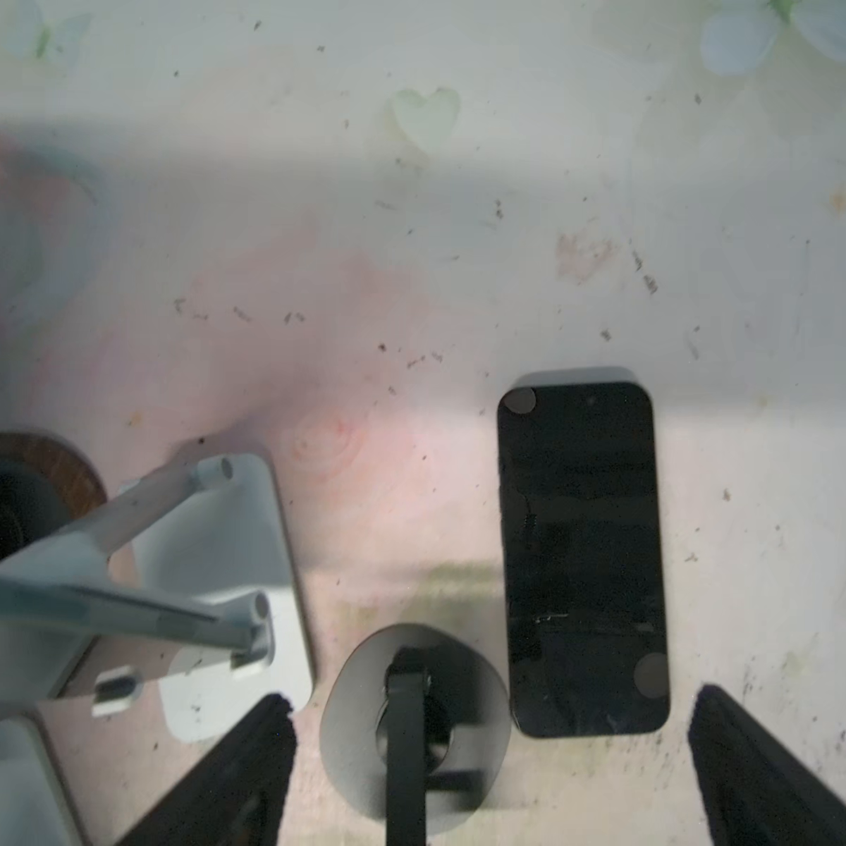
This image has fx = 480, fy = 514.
The camera sees the phone at <574, 433> at a depth of 22.0 cm.
Measured left/right from the fingertips, the phone at <574, 433> sits 4.4 cm to the right.
